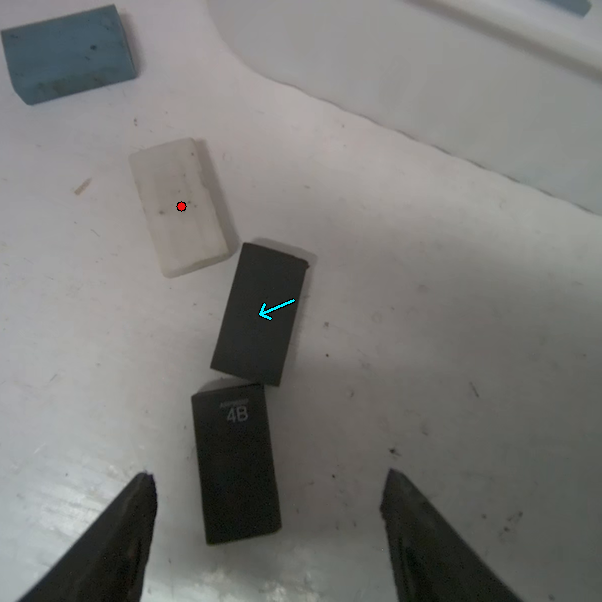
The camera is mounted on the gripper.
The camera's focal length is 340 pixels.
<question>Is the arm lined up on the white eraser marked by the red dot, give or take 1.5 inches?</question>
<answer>no</answer>
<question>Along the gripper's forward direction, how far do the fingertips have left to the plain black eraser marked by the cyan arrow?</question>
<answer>About 1.7 inches along the axis.</answer>
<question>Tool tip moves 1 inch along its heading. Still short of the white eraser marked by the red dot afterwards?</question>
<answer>yes</answer>
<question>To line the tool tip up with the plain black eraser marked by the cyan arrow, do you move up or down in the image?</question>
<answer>Up, in the image.</answer>
